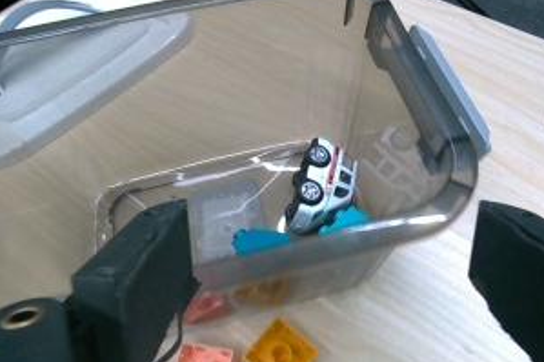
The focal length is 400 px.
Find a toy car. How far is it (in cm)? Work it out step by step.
Position in the image: (322, 184)
Opposite edges: (293, 183), (354, 196)
Size in the image = √((354 - 293)² + (196 - 183)²) = 62 px
Actual size ≈ 4.1 cm
Depth = focal length · actual size / size in the image = 400 · 4.1 / 62 = 26.5 cm
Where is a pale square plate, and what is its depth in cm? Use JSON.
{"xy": [222, 211], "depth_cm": 29.4}
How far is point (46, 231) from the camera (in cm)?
29.4
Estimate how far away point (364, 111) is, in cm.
25.5
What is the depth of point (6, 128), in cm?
22.5
